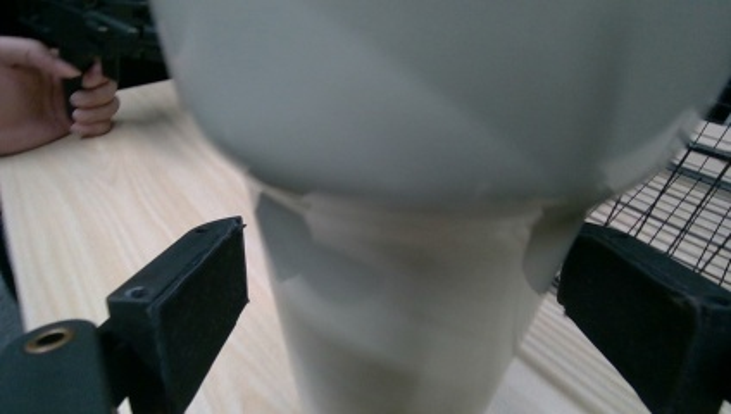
what depth is the spot at (624, 280) at
(A) 0.04 metres
(B) 0.26 metres
(C) 0.07 metres
(D) 0.14 metres
-> C
Depth estimate for the spot at (669, 352), please.
(A) 0.06 metres
(B) 0.09 metres
-> A
how much further is the spot at (269, 373) than the spot at (145, 325) from the cam
(A) 0.12 metres
(B) 0.06 metres
(C) 0.41 metres
(D) 0.22 metres
-> A
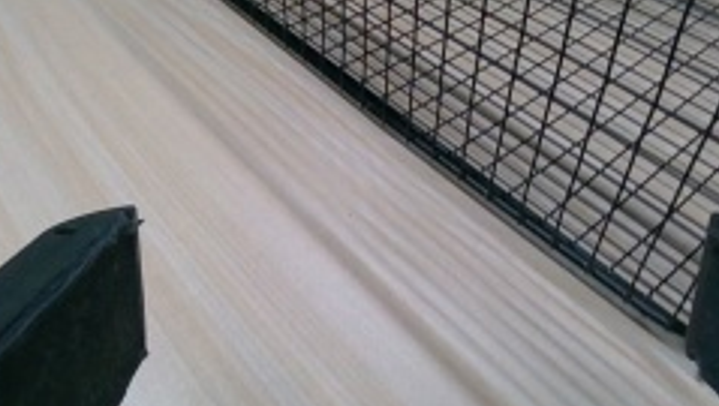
what depth is the spot at (269, 37) at
(A) 0.04 metres
(B) 0.30 metres
(C) 0.08 metres
(D) 0.16 metres
-> B
Depth estimate for the spot at (197, 199), please.
(A) 0.13 metres
(B) 0.23 metres
-> B
how much further is the spot at (389, 61) than the spot at (398, 281) from the cam
(A) 0.12 metres
(B) 0.04 metres
(C) 0.07 metres
-> C
